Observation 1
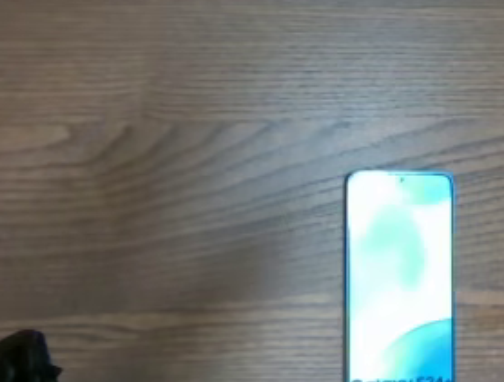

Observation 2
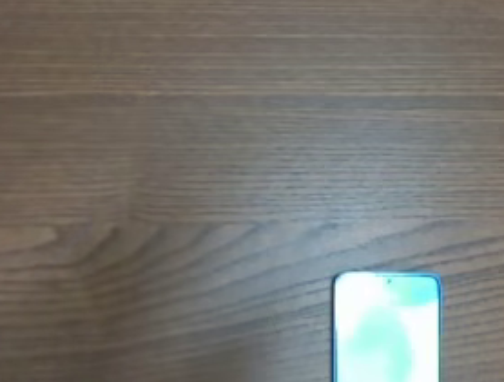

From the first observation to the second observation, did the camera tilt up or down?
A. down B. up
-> B
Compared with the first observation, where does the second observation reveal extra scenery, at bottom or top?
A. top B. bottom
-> A
